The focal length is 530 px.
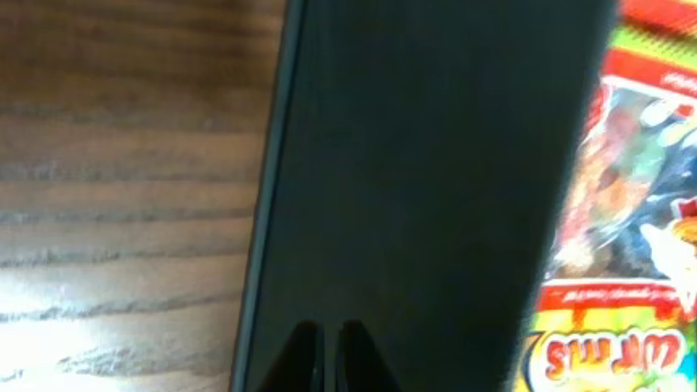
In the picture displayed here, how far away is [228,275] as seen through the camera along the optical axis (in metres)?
0.141

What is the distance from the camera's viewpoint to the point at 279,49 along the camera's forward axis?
0.127 meters

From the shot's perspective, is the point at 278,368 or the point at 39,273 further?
the point at 39,273

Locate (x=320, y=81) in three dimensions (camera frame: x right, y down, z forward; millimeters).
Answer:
(-7, -27, 122)

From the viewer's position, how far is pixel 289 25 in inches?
4.98

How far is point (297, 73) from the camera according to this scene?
0.422 feet

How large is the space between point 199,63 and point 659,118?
145 mm

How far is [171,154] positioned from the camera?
0.121 m

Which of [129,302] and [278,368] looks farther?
[129,302]

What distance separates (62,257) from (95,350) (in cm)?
2.7

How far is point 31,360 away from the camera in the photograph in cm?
11.9

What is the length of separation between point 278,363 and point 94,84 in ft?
0.231

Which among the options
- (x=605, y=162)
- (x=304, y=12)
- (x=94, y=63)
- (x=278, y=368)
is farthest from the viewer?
(x=605, y=162)

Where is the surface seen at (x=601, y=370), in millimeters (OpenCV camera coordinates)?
(92, 64, 199)

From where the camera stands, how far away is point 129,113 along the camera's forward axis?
112 mm

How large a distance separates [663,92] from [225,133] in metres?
0.138

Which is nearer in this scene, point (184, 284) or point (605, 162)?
point (184, 284)

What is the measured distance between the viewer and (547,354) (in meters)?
0.187

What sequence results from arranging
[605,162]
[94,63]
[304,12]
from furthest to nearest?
[605,162]
[304,12]
[94,63]

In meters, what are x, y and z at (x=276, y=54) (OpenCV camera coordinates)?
(-0.018, -0.035, 0.127)

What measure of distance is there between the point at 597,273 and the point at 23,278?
17.4 cm

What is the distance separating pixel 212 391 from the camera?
0.498 feet
